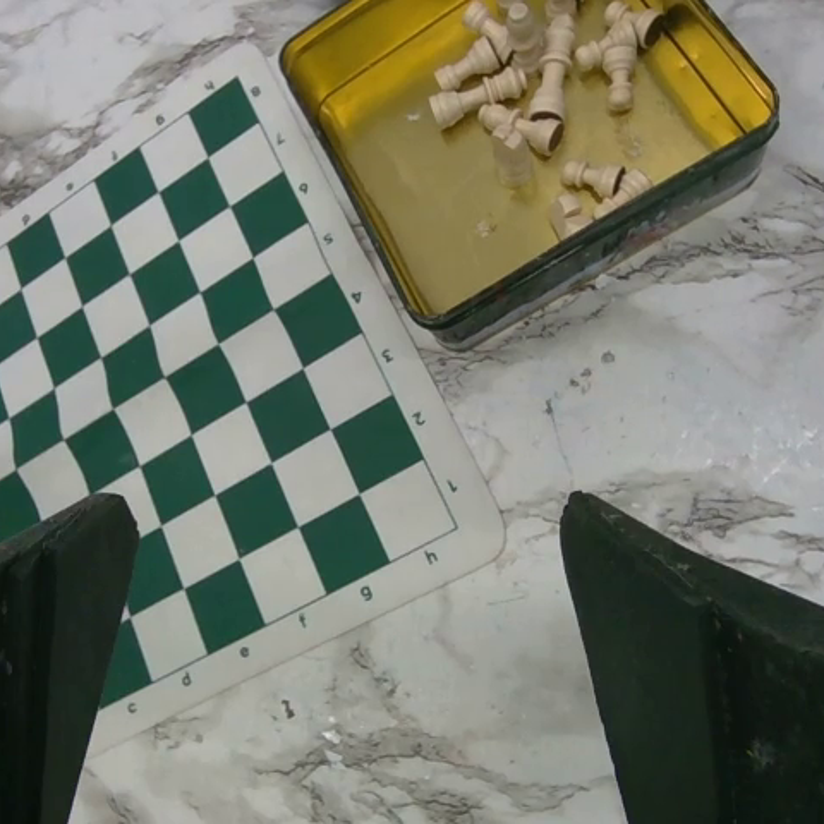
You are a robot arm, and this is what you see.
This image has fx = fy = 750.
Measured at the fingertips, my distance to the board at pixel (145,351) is thirty-one centimetres.
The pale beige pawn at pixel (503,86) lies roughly twenty-nine centimetres from the fingertips.
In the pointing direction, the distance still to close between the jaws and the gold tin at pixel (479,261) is twenty-two centimetres.
